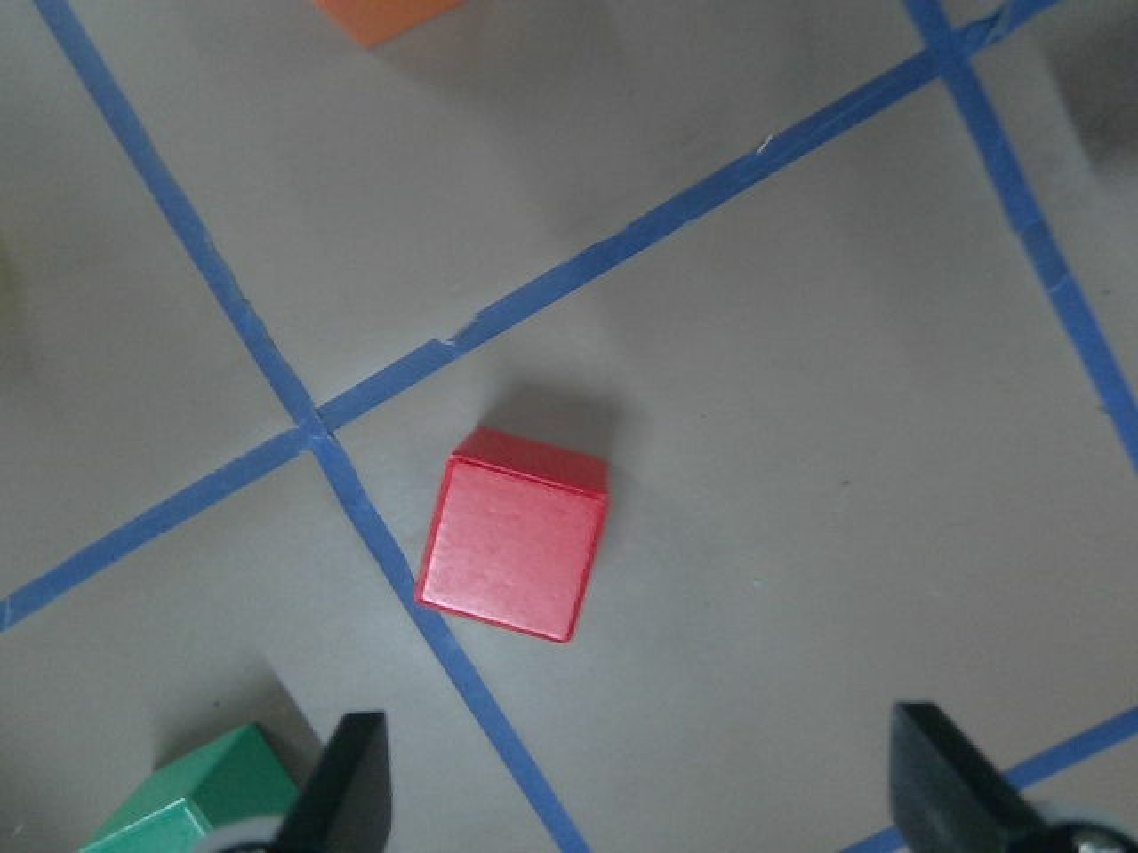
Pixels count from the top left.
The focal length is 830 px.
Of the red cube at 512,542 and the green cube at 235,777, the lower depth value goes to the red cube.
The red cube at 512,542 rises 48 mm from the floor.
